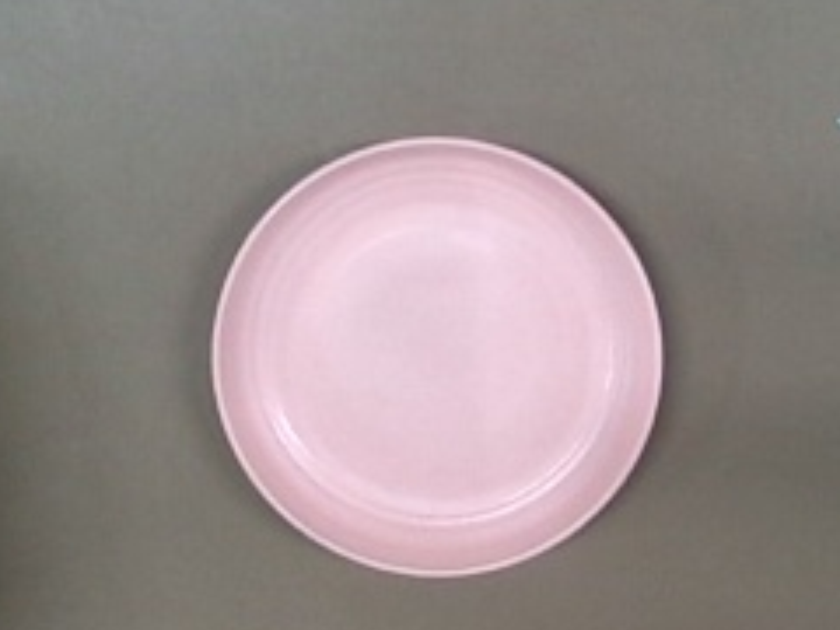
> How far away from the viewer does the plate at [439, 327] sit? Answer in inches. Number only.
24.4
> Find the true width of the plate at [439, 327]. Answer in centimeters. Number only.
20.0
